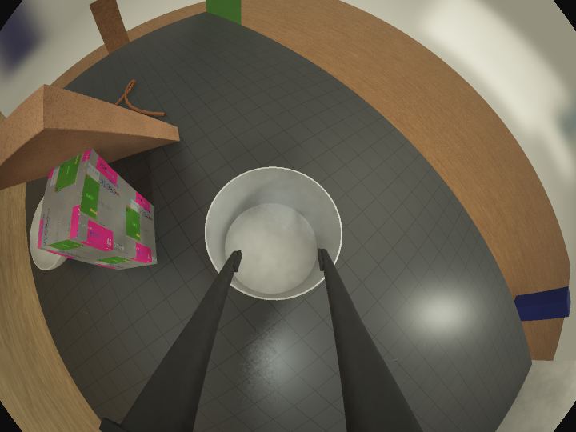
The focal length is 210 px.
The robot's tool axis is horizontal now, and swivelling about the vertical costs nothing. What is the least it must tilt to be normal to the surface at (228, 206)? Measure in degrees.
1

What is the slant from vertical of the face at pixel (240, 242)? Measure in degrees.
90

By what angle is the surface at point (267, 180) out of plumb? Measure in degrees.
0

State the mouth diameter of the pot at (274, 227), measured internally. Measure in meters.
0.109

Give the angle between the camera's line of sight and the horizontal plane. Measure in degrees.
70

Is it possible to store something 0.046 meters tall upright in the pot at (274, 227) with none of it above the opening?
yes

